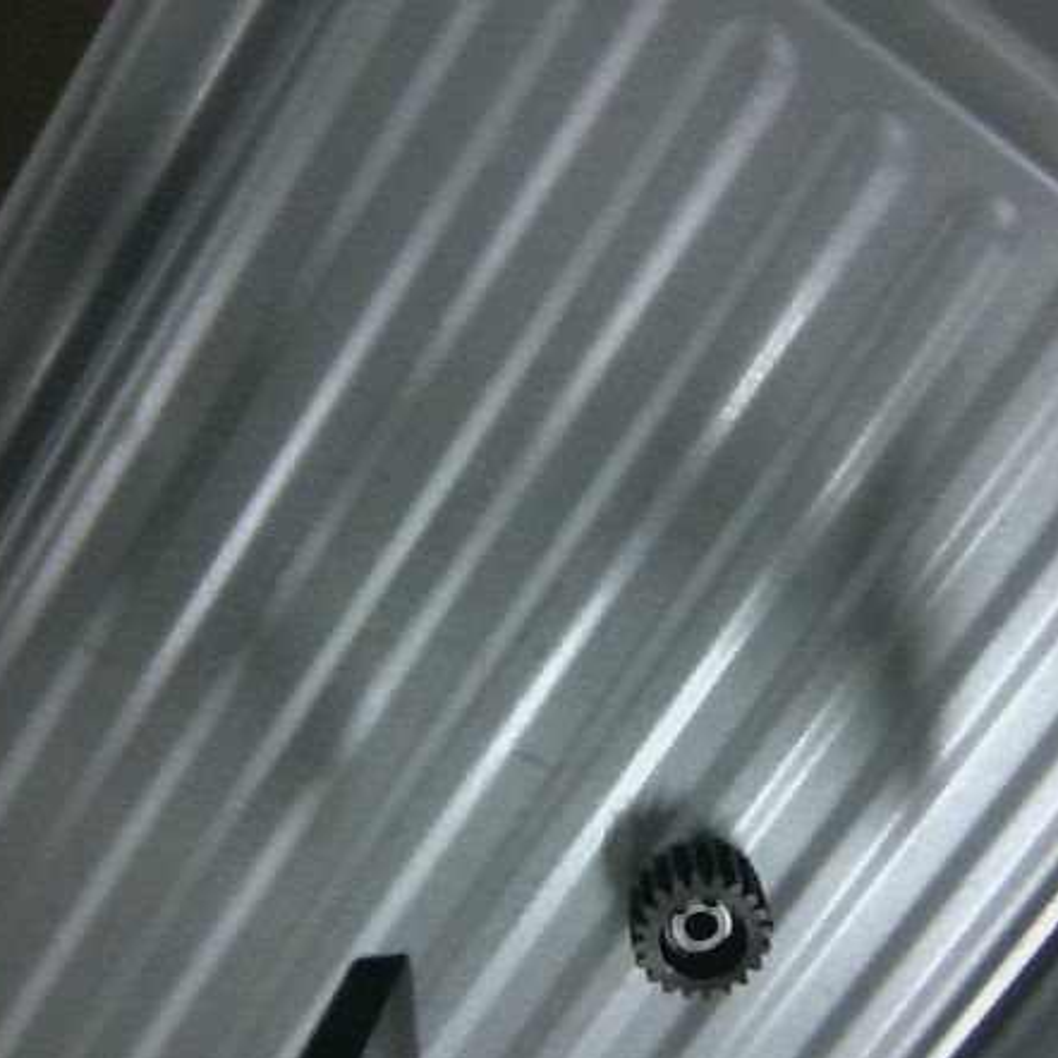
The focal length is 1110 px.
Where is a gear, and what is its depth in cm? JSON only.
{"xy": [702, 922], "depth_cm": 17.1}
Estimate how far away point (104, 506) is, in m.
0.164
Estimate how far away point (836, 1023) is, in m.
0.183
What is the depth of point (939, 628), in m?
0.170
